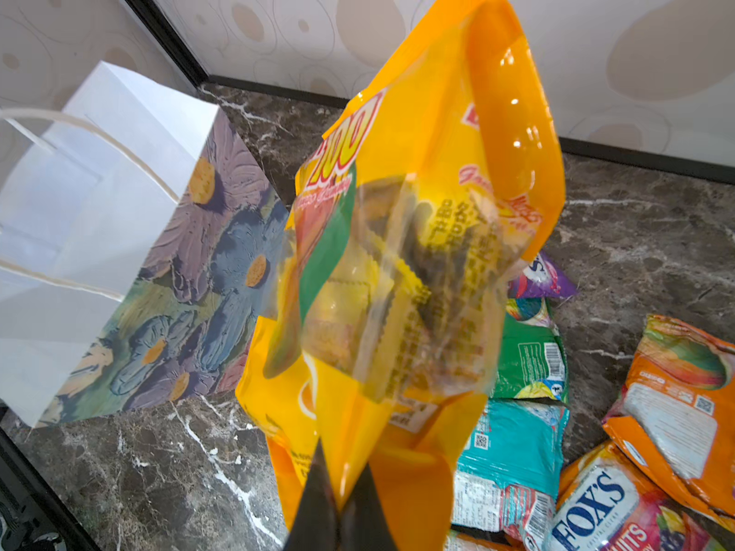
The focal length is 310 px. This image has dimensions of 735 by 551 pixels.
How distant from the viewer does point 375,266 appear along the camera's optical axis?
0.237 ft

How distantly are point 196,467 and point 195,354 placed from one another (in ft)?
0.725

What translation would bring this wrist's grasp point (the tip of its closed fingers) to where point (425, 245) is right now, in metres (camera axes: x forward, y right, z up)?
(-0.022, 0.023, 0.056)

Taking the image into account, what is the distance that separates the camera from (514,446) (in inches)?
12.15

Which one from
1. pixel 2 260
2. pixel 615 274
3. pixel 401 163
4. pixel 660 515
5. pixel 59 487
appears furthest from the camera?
pixel 59 487

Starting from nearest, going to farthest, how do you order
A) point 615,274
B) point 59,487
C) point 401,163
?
point 401,163 < point 615,274 < point 59,487

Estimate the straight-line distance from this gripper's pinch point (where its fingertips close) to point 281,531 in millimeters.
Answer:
360

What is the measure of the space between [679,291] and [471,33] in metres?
0.409

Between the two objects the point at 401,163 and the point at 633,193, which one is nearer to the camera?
the point at 401,163

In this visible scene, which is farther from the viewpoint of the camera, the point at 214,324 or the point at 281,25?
the point at 281,25

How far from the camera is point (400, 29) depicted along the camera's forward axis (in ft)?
1.344

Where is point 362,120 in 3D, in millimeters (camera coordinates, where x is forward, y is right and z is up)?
(100, -2, 47)

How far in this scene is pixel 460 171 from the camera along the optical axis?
7.7cm

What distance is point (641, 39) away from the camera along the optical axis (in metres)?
0.330

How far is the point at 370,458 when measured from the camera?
0.241ft

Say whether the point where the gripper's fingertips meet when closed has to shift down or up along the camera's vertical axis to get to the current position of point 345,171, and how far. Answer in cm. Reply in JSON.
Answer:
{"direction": "up", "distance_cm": 8.0}

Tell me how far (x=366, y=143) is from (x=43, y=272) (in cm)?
29.5

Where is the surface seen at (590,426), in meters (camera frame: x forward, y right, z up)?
(0.335, 0.223, -0.143)

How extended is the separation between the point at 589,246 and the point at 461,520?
314mm

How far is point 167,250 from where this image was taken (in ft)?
0.634

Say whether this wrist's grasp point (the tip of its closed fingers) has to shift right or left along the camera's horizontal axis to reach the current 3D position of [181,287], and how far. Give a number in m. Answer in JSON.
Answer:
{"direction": "left", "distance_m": 0.130}

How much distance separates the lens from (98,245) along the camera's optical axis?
0.250 meters

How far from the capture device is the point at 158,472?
0.402m

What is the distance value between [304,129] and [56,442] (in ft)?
2.040

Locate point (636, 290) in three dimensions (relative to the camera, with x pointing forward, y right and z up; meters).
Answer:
(0.363, 0.290, -0.015)

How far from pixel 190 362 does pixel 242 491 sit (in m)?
0.207

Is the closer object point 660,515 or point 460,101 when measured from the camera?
point 460,101
